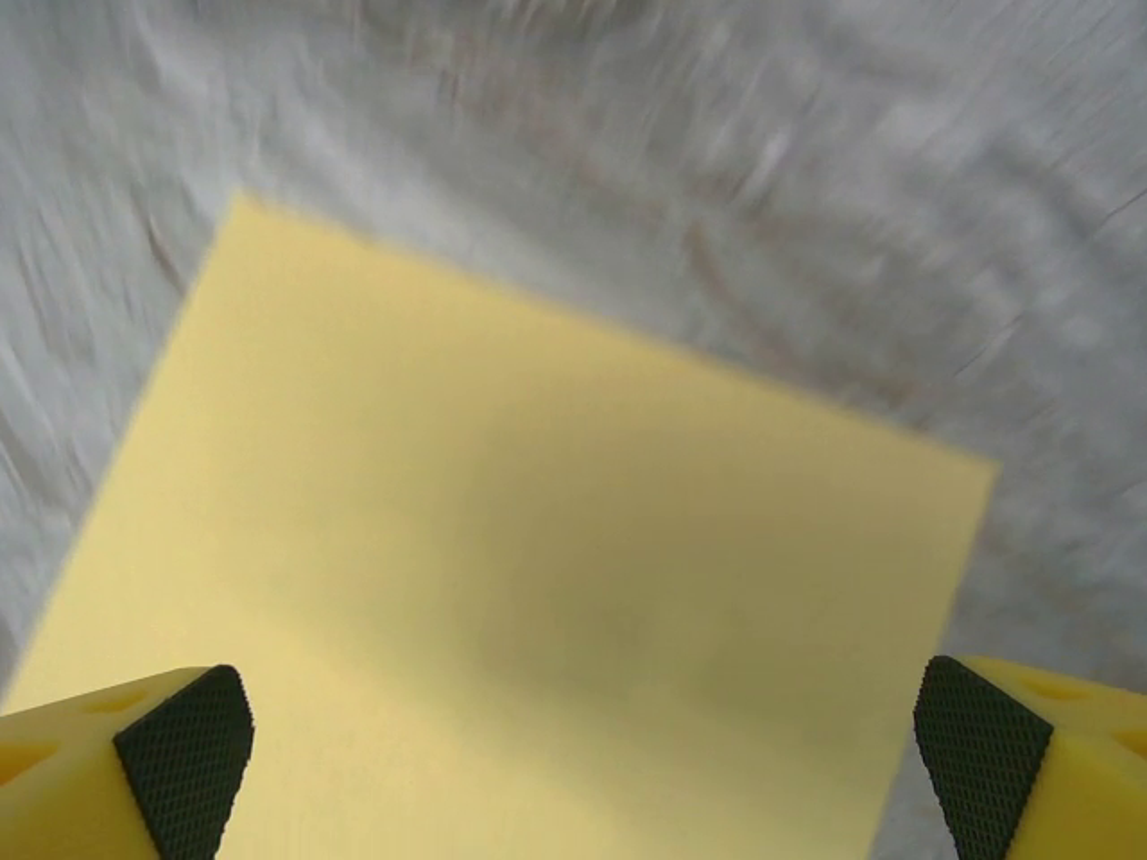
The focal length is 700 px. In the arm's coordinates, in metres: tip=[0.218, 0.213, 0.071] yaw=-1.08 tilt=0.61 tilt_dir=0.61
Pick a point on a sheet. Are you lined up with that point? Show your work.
Sheet: at (538, 556)
Going straight down, the gripper lands at: (606, 638)
Gap right in the image ≈ -0.015 m
Gap up in the image ≈ 0.018 m
Image right, in the arm's axes = (cos(yaw), sin(yaw)) = (cos(-1.08), sin(-1.08)) = (0.471, -0.882)
Image up, in the arm's axes = (-sin(yaw), cos(yaw)) = (0.882, 0.471)
Move = gap right × image right + gap up × image up = -0.015 × (0.471, -0.882) + 0.018 × (0.882, 0.471) = (0.009, 0.022) m
Goal = tip + move = (0.218, 0.213) + (0.009, 0.022) = (0.227, 0.235) m
Distance to move = √(0.009² + 0.022²) = 0.024 m
Lined up (within 0.02 m)? 0.024 ≥ 0.02, so no
